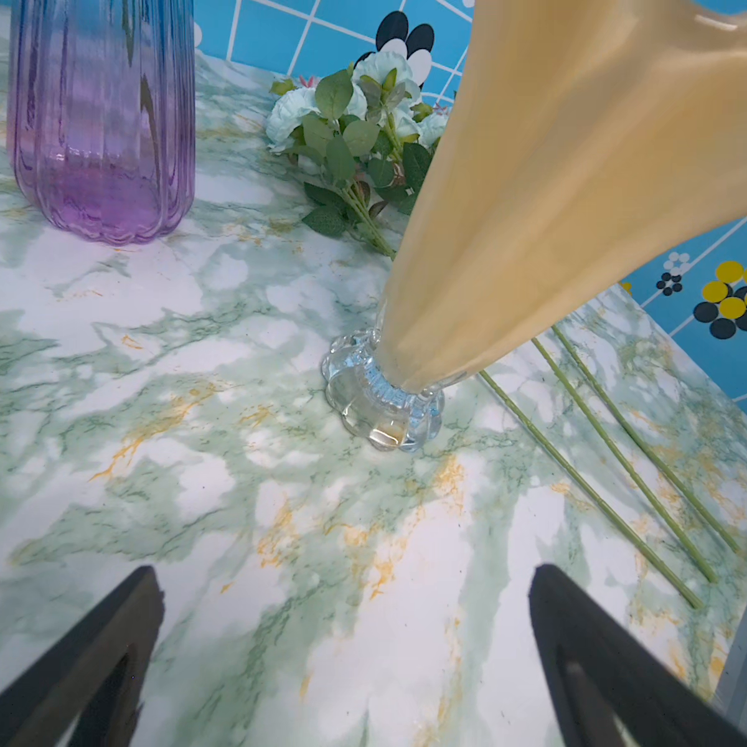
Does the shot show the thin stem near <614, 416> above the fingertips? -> yes
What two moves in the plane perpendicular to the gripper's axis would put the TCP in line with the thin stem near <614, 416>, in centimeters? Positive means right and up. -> +27.1, -15.1
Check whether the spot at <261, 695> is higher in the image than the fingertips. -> no
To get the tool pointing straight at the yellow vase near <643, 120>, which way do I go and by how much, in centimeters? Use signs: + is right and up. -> +8.9, +8.9
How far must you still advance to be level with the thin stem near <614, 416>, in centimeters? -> 27.6
